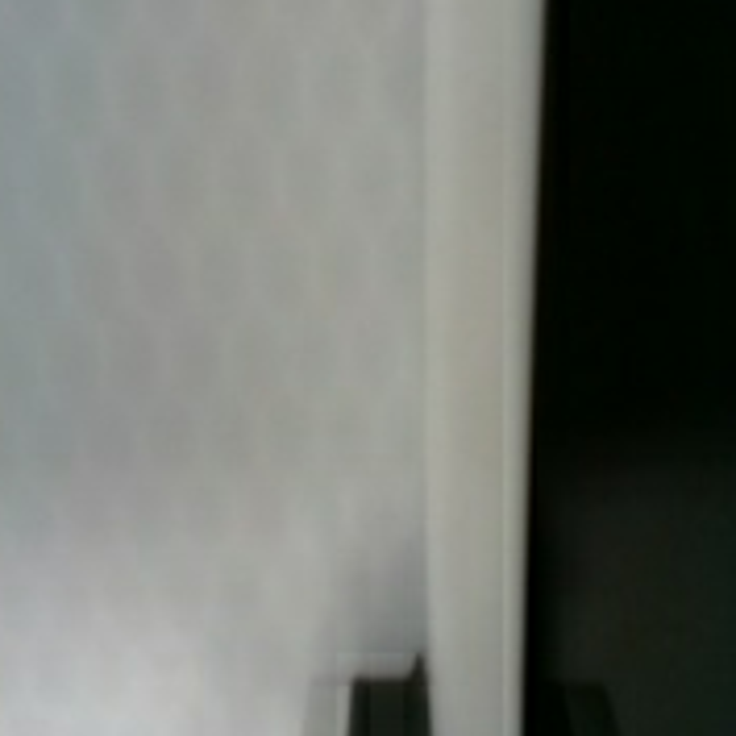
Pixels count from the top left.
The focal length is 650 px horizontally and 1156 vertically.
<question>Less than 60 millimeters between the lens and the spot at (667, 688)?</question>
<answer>nope</answer>
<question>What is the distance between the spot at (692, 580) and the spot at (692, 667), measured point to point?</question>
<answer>8 millimeters</answer>
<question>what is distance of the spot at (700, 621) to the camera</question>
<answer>89 millimeters</answer>
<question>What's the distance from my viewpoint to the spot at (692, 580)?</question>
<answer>88 millimeters</answer>
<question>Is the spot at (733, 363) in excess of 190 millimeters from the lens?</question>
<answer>nope</answer>
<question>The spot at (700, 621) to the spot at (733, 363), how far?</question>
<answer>21 millimeters</answer>
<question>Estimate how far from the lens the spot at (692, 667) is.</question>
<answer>91 millimeters</answer>
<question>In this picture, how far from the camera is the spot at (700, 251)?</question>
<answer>80 millimeters</answer>
